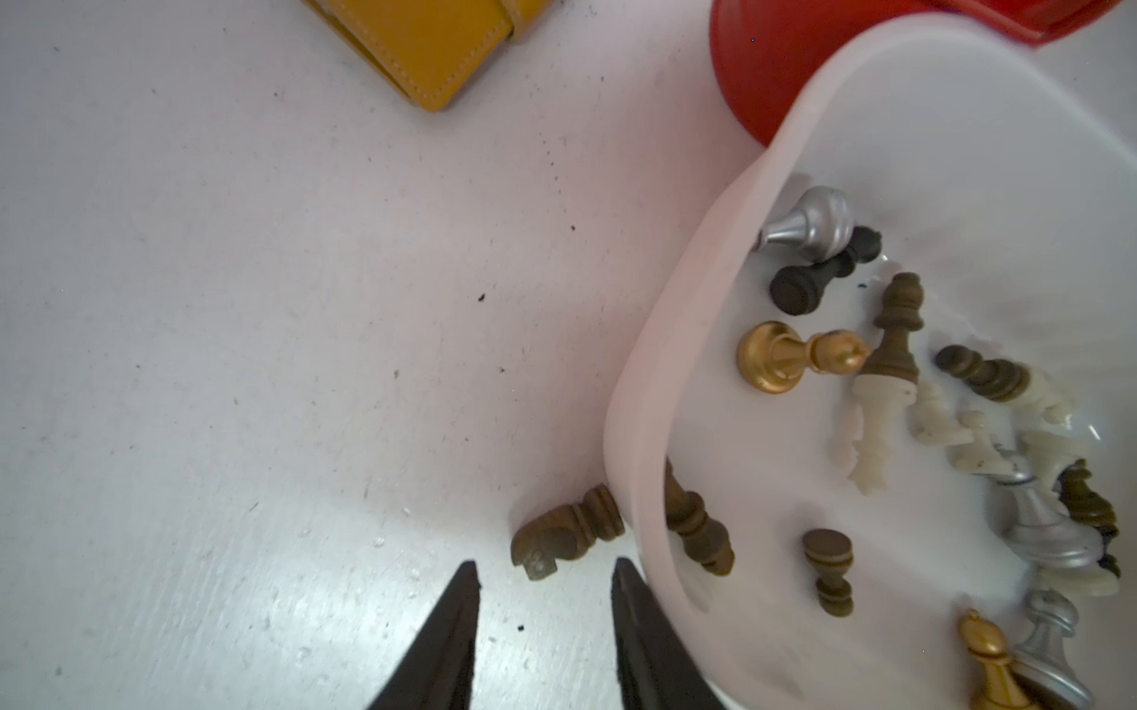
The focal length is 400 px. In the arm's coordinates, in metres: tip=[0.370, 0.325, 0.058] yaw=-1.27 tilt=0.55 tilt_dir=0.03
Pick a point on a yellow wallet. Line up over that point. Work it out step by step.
Yellow wallet: at (424, 40)
Going straight down, the gripper lands at: (531, 519)
Offset right in the picture ≈ -0.038 m
Offset up in the picture ≈ 0.147 m
Picture right, in the arm's axes = (cos(yaw), sin(yaw)) = (cos(-1.27), sin(-1.27)) = (0.296, -0.955)
Picture up, in the arm's axes = (-sin(yaw), cos(yaw)) = (0.955, 0.296)
Move = offset right × picture right + offset up × picture up = -0.038 × (0.296, -0.955) + 0.147 × (0.955, 0.296) = (0.129, 0.080) m
Goal = tip + move = (0.370, 0.325) + (0.129, 0.080) = (0.499, 0.405) m
Length of the move = √(0.129² + 0.080²) = 0.152 m
Lined up already (within 0.02 m)? 0.152 ≥ 0.02, so no
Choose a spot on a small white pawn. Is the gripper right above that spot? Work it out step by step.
Small white pawn: at (937, 427)
Going straight down, the gripper lands at: (531, 519)
Offset right in the picture ≈ 0.166 m
Offset up in the picture ≈ 0.029 m
Picture right, in the arm's axes = (cos(yaw), sin(yaw)) = (cos(-1.27), sin(-1.27)) = (0.296, -0.955)
Picture up, in the arm's axes = (-sin(yaw), cos(yaw)) = (0.955, 0.296)
Move = offset right × picture right + offset up × picture up = 0.166 × (0.296, -0.955) + 0.029 × (0.955, 0.296) = (0.077, -0.150) m
Goal = tip + move = (0.370, 0.325) + (0.077, -0.150) = (0.447, 0.175) m
Length of the move = √(0.077² + (-0.150)²) = 0.169 m
Lined up (within 0.02 m)? 0.169 ≥ 0.02, so no
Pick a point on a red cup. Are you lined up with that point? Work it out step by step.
Red cup: at (776, 40)
Going straight down, the gripper lands at: (531, 519)
Offset right in the picture ≈ 0.076 m
Offset up in the picture ≈ 0.150 m
Picture right, in the arm's axes = (cos(yaw), sin(yaw)) = (cos(-1.27), sin(-1.27)) = (0.296, -0.955)
Picture up, in the arm's axes = (-sin(yaw), cos(yaw)) = (0.955, 0.296)
Move = offset right × picture right + offset up × picture up = 0.076 × (0.296, -0.955) + 0.150 × (0.955, 0.296) = (0.166, -0.028) m
Goal = tip + move = (0.370, 0.325) + (0.166, -0.028) = (0.536, 0.297) m
Length of the move = √(0.166² + (-0.028)²) = 0.168 m
Lined up (within 0.02 m)? 0.168 ≥ 0.02, so no
